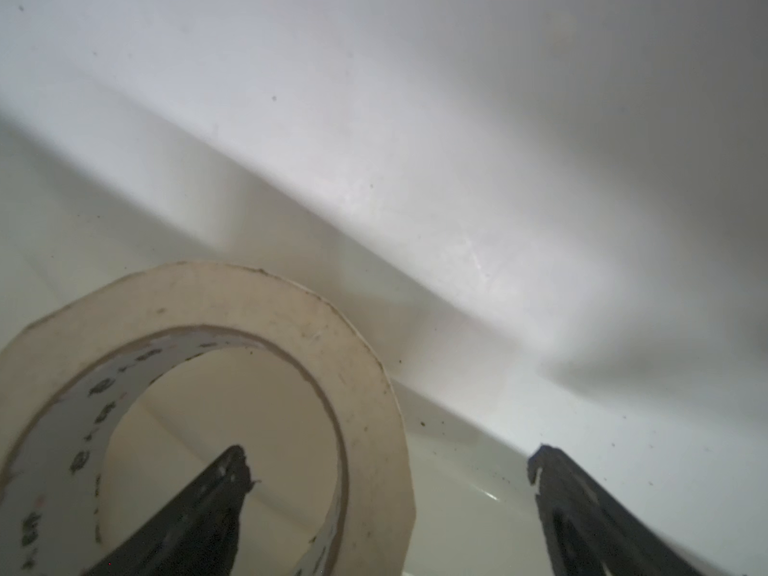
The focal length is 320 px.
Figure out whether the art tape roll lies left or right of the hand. Left
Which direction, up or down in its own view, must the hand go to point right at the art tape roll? Up
